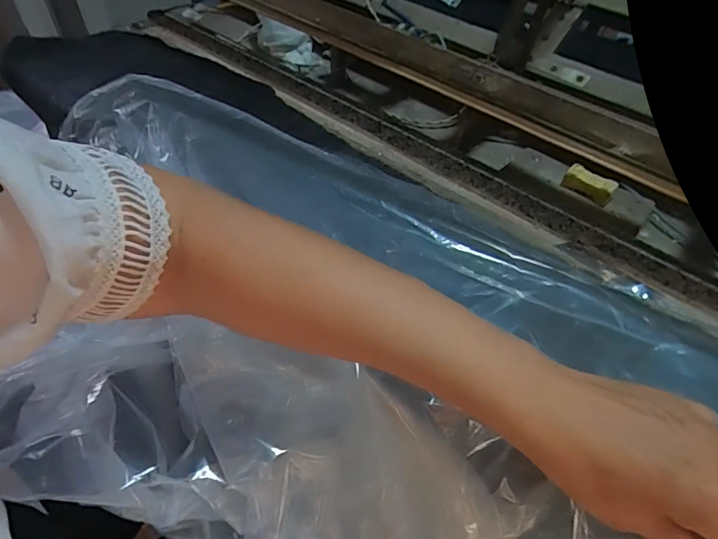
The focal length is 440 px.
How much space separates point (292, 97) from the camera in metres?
0.57

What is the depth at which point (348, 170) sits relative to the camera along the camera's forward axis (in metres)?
0.42

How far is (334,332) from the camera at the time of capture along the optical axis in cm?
23.8

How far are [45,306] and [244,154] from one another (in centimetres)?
29.2

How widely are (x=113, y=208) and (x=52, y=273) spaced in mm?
43

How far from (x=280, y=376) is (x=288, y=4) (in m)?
0.41

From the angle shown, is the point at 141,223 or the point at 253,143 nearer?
the point at 141,223

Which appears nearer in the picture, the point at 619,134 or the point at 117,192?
the point at 117,192

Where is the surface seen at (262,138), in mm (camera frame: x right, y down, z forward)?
(-95, -130, 437)

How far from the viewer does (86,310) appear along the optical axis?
23.9cm

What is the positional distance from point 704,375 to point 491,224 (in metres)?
0.21

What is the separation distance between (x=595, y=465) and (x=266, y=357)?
25.2cm

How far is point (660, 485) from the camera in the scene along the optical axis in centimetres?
19.9

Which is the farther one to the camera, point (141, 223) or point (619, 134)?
point (619, 134)

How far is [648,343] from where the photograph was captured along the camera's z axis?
353mm

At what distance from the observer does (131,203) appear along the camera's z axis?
0.22 m

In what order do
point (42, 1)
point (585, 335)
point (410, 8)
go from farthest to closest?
point (42, 1), point (410, 8), point (585, 335)

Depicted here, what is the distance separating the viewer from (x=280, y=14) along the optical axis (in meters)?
0.49

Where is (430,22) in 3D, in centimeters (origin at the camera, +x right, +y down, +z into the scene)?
(9.8, -33.8, 60.4)

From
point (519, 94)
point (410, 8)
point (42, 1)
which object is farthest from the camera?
point (42, 1)

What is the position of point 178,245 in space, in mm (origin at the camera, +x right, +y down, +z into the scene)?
(-97, -13, 238)

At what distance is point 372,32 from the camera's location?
0.45m

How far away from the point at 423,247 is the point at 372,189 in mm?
75
